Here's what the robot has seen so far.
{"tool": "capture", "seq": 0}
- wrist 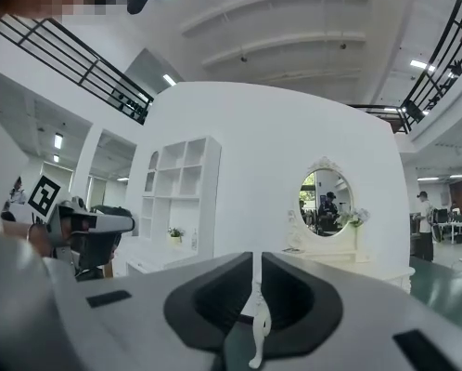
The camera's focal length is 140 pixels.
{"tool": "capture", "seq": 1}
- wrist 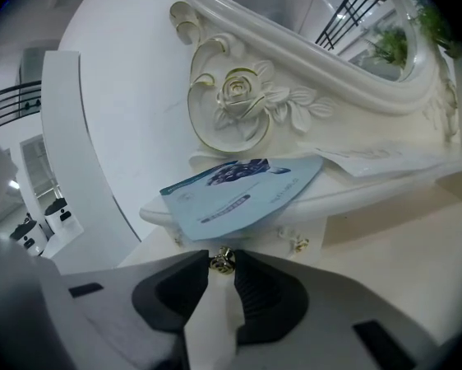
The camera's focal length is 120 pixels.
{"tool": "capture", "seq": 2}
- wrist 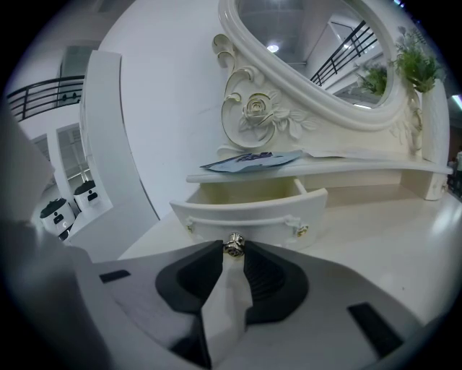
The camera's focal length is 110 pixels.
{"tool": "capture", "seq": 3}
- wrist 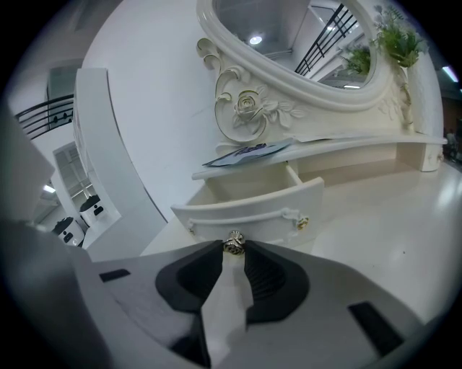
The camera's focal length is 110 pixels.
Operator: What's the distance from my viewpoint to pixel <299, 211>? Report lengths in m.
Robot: 0.10
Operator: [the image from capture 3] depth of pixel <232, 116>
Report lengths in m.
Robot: 0.23
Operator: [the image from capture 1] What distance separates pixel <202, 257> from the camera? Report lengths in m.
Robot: 0.09
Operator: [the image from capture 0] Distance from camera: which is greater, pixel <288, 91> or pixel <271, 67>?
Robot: pixel <271, 67>
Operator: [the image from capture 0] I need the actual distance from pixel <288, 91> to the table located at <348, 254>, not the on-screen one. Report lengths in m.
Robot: 1.82
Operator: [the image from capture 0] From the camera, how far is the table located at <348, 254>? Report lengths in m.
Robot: 0.77
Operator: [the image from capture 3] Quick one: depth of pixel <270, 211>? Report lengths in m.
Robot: 0.10
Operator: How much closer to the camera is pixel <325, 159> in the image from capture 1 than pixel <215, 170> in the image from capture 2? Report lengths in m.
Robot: 0.07
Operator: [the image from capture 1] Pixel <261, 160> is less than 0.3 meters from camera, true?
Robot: yes
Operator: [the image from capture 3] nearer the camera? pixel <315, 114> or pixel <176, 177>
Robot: pixel <315, 114>
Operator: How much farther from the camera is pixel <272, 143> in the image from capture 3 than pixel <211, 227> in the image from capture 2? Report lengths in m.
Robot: 0.07
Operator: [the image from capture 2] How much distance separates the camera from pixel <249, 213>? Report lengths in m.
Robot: 0.10
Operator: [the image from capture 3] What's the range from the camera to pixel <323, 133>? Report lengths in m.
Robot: 0.19
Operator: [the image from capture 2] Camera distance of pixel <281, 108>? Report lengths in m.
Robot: 0.18
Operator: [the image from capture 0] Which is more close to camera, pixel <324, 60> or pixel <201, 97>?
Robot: pixel <201, 97>
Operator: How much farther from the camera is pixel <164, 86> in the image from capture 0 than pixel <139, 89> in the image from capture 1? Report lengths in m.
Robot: 3.79
